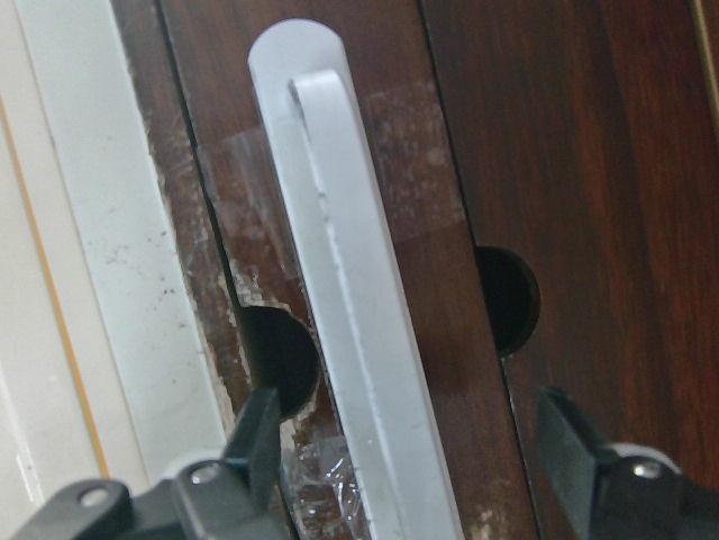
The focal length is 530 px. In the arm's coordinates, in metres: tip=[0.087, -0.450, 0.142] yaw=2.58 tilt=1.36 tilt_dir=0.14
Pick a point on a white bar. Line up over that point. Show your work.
White bar: pixel (298, 62)
Going straight down, the gripper lands at: (406, 395)
Gap right in the image ≈ -0.080 m
Gap up in the image ≈ 0.067 m
Image right, in the arm's axes = (cos(yaw), sin(yaw)) = (cos(2.58), sin(2.58)) = (-0.846, 0.533)
Image up, in the arm's axes = (-sin(yaw), cos(yaw)) = (-0.533, -0.846)
Move = gap right · image right + gap up · image up = -0.080 · (-0.846, 0.533) + 0.067 · (-0.533, -0.846) = (0.032, -0.099) m
Goal = tip + move = (0.087, -0.450) + (0.032, -0.099) = (0.119, -0.549) m
Length of the move = √(0.032² + (-0.099)²) = 0.104 m
Already lined up (within 0.02 m)? 0.104 ≥ 0.02, so no
